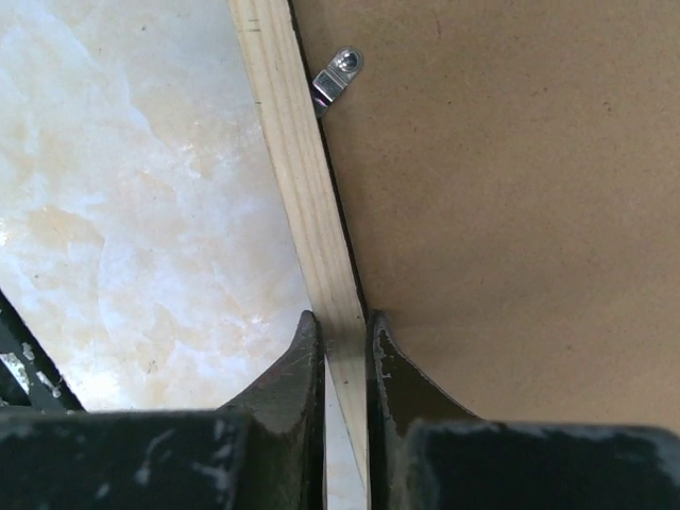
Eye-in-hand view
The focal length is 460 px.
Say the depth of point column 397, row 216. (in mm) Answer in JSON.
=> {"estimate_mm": 144}
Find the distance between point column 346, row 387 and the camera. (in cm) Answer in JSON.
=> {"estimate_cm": 14.6}
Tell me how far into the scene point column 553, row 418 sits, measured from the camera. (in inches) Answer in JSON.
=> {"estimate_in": 6.5}
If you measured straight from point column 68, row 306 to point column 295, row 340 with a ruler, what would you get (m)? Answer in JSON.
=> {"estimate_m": 0.095}
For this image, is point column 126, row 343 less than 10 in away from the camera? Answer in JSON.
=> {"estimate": true}
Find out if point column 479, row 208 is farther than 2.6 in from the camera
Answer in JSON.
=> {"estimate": true}
